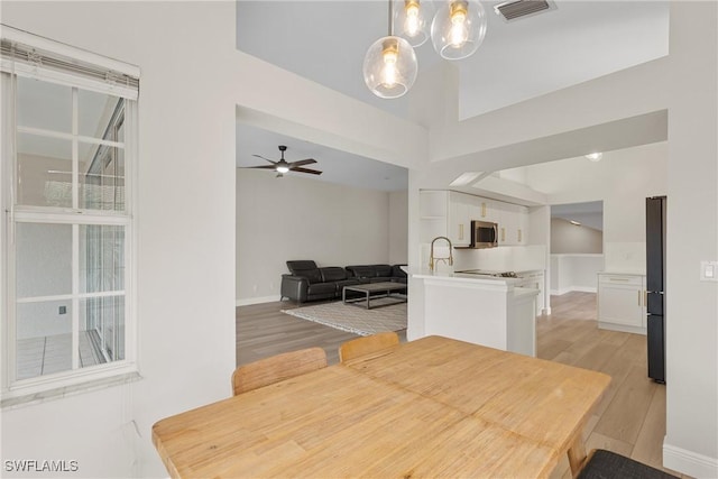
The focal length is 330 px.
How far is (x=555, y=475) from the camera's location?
6.28 feet

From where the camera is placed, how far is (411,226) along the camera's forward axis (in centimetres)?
443

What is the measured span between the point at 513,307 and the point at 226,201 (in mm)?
2612

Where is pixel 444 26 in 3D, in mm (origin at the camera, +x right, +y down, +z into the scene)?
(371, -922, 1446)

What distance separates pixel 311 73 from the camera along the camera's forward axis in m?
3.82

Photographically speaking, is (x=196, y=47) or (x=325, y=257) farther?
(x=325, y=257)

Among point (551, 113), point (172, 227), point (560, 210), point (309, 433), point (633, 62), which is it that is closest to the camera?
point (309, 433)

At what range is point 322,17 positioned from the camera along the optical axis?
291 cm

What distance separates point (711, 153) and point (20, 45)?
348 cm

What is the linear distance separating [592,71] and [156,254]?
4702 millimetres

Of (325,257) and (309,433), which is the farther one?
(325,257)

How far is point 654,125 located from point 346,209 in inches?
275

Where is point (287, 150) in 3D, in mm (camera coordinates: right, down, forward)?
(-1233, -1534, 5789)

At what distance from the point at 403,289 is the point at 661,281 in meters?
4.87

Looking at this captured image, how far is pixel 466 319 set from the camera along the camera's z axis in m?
3.33

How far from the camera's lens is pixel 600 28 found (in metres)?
3.04

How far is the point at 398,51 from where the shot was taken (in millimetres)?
1497

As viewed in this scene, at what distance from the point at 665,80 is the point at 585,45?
1.52 meters

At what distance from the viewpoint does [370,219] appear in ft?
31.3

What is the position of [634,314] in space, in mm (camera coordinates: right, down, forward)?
(4034, 1101, 4898)

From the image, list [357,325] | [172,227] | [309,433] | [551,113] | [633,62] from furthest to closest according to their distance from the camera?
[357,325], [633,62], [551,113], [172,227], [309,433]

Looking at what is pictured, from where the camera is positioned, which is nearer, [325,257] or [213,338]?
[213,338]

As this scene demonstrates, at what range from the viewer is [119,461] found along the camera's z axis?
165 centimetres
